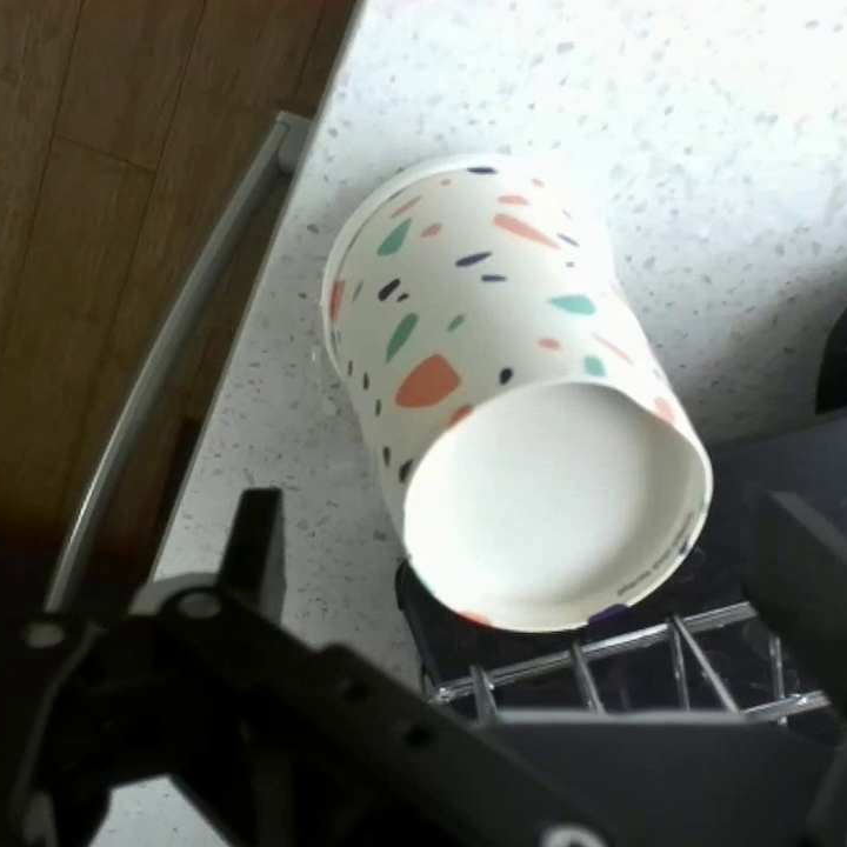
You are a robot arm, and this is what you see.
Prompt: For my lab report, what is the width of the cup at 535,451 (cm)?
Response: roughly 6.2 centimetres

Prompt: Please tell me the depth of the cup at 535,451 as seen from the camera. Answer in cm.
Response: roughly 17.0 centimetres

